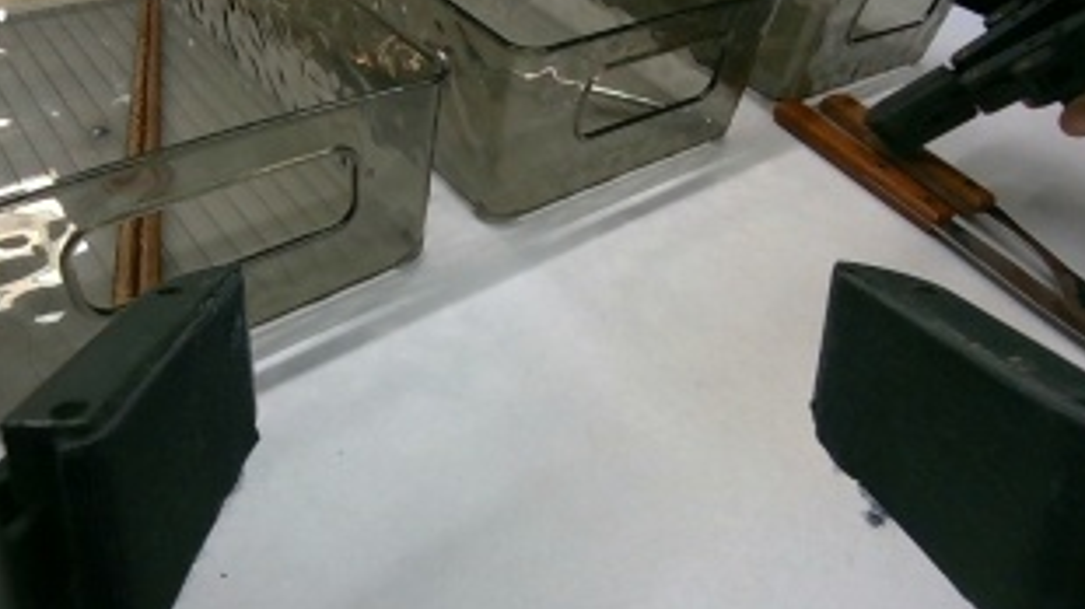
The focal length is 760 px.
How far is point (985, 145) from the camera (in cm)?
40.0
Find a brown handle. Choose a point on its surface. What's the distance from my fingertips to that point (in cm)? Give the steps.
Where the fingertips would meet: at (540, 302), depth ~ 11.4 cm
Brown handle: at (845, 152), depth ~ 35.8 cm
Forward = object depth - fingertip depth = 35.8 - 11.4 = 24.4 cm
Right of the fingertips ~ 16.5 cm
Down from the fingertips ~ -5.5 cm
Distance = sqrt(forward**2 + right**2 + down**2) = sqrt(24.4**2 + 16.5**2 + (-5.5)**2) = 30.0 cm
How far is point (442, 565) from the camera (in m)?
0.196
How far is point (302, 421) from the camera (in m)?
0.223
